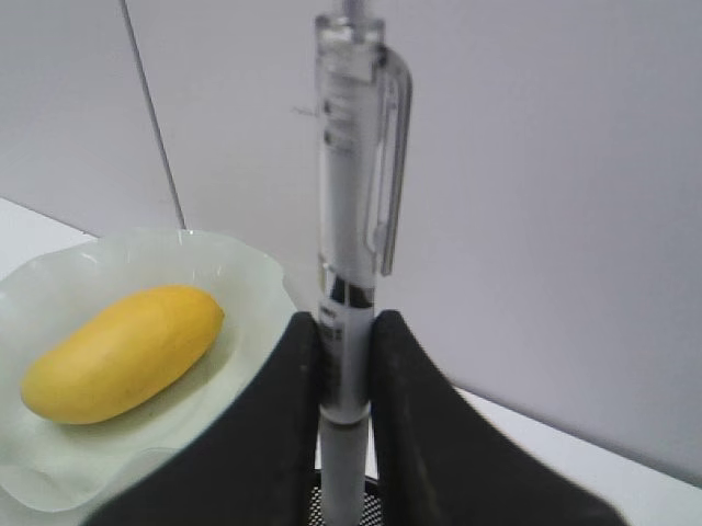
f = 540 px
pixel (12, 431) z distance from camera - 31 cm
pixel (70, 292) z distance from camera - 37 cm
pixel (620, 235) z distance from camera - 23 cm
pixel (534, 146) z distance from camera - 23 cm
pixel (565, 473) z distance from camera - 28 cm
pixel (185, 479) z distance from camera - 6 cm
